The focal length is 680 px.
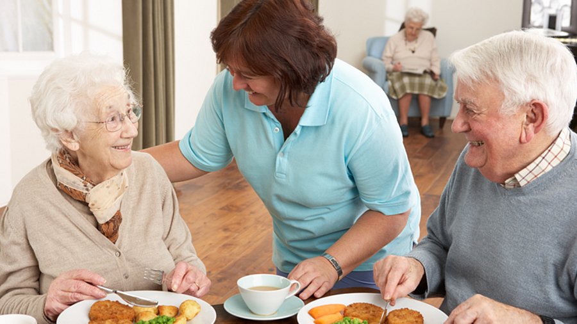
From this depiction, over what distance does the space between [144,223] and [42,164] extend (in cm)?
28

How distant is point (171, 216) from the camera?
178cm

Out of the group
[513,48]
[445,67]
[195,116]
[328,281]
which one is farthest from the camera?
[445,67]

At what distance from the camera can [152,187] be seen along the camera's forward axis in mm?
1736

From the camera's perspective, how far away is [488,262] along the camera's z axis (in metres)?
1.45

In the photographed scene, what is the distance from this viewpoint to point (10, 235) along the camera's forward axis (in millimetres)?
1517

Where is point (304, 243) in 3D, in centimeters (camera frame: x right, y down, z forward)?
(5, 23, 191)

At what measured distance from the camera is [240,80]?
1622 millimetres

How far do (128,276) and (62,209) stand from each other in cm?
23

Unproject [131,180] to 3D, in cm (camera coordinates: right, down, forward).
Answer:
(-40, 5, 171)

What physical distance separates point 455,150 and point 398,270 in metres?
5.40

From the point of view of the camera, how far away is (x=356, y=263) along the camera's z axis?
5.74 feet

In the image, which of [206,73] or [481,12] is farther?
[481,12]

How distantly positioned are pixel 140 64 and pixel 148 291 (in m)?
3.43

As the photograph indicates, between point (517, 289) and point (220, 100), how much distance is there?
92 centimetres

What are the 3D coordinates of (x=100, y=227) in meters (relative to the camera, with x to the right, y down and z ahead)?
(-0.44, 0.15, 1.60)

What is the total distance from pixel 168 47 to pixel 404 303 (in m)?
3.90

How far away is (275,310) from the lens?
1.39 meters

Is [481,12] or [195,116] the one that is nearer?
[195,116]

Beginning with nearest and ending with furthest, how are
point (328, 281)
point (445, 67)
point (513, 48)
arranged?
point (513, 48)
point (328, 281)
point (445, 67)

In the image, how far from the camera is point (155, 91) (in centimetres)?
492

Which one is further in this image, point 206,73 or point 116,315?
point 206,73

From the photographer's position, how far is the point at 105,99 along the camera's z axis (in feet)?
5.29
